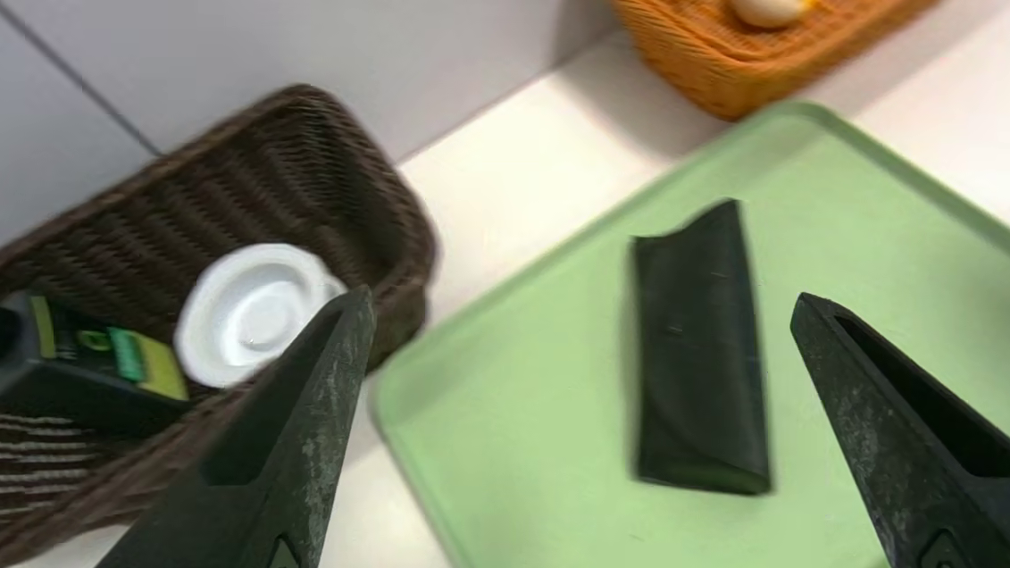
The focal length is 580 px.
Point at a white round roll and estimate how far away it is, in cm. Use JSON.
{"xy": [248, 313], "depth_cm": 38.4}
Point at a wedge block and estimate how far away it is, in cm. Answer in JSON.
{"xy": [701, 357], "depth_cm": 31.5}
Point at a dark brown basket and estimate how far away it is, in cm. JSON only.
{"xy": [146, 250], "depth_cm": 38.9}
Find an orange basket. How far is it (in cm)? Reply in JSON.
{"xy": [736, 71], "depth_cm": 35.2}
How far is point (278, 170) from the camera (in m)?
0.404
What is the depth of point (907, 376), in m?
0.094
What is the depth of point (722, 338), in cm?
31.5
